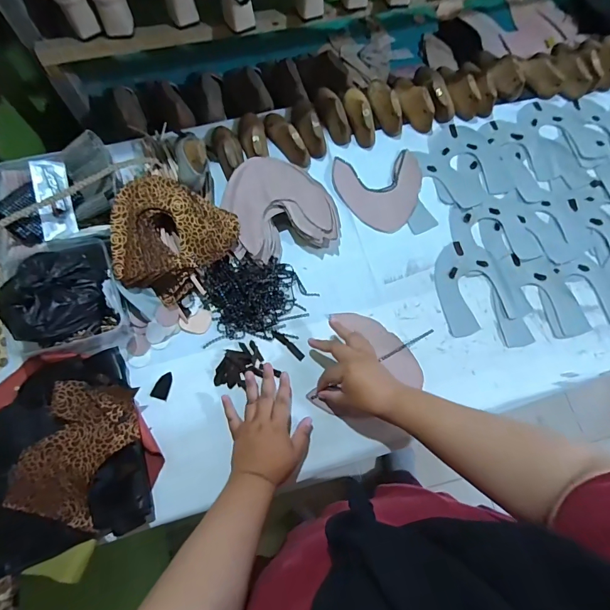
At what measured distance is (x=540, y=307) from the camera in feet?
2.090

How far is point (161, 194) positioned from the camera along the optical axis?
0.606 metres

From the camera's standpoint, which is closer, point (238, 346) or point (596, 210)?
point (238, 346)

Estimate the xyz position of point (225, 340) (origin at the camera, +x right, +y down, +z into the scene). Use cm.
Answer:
(-13.1, 5.9, 61.1)

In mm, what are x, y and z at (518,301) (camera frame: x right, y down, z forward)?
(373, -5, 641)

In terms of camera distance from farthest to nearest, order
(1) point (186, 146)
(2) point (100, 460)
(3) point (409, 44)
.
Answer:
(3) point (409, 44) → (1) point (186, 146) → (2) point (100, 460)

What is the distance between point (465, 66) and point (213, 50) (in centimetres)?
67.6

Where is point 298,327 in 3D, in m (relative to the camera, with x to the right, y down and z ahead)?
(-0.011, 0.039, 0.623)

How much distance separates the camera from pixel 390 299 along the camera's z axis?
64.2 cm

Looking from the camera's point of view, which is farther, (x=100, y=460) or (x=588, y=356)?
(x=588, y=356)

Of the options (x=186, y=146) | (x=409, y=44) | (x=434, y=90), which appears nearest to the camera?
(x=186, y=146)

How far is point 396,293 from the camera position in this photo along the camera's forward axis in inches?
25.45

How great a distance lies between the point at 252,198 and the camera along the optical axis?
25.36 inches

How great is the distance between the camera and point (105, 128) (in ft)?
2.969

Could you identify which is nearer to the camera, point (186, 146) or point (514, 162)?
point (186, 146)

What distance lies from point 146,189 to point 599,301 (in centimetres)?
79.7

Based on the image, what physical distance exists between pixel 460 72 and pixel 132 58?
0.844 m

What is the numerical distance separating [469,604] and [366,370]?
319 millimetres

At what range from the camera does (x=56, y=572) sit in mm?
480

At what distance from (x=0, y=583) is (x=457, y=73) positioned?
121.8 centimetres

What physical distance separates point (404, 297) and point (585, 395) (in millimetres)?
1130

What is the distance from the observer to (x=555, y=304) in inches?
25.22

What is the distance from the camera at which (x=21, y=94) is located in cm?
100.5
